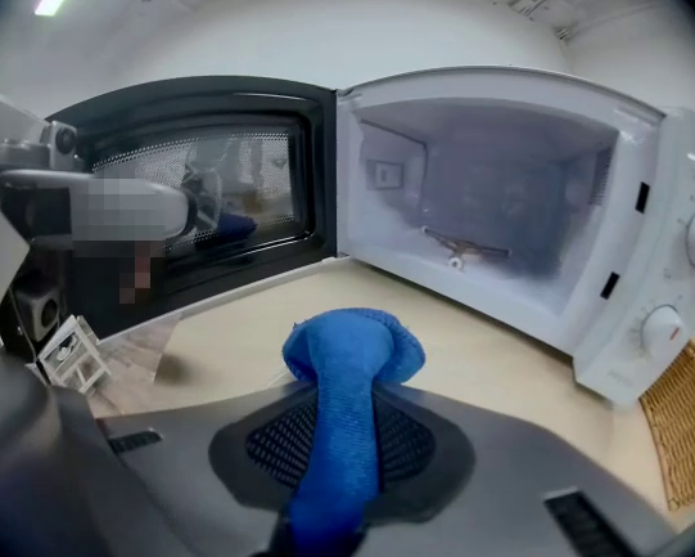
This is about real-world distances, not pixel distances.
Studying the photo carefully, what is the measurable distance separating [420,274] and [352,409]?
189 mm

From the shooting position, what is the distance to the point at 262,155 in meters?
0.20

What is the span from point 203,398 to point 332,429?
0.375ft

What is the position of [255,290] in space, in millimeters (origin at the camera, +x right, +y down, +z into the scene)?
(-127, 15, 250)

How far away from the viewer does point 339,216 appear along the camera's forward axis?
0.28 m

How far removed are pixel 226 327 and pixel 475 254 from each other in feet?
1.20

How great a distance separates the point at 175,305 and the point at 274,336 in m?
0.13

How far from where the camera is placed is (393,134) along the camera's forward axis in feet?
0.95

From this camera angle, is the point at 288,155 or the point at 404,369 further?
the point at 288,155

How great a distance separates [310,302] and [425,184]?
0.38 metres

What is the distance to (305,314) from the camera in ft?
0.70

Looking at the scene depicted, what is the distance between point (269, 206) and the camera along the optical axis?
22.8 cm

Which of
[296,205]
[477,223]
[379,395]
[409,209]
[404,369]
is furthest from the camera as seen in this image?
[409,209]

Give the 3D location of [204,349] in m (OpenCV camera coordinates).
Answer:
(-0.142, 0.070, 0.160)

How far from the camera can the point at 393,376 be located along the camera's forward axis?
11.2cm

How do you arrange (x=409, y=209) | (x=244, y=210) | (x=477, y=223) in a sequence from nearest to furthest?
1. (x=244, y=210)
2. (x=477, y=223)
3. (x=409, y=209)

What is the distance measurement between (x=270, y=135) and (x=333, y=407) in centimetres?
26.8

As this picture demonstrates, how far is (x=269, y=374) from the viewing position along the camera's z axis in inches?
5.70

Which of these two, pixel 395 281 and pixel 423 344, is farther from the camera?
pixel 395 281

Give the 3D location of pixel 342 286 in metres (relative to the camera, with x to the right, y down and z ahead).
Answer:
(-0.007, 0.011, 0.266)

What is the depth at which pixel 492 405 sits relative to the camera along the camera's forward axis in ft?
0.38

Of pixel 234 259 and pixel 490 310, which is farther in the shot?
pixel 234 259

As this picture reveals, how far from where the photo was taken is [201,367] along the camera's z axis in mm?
142
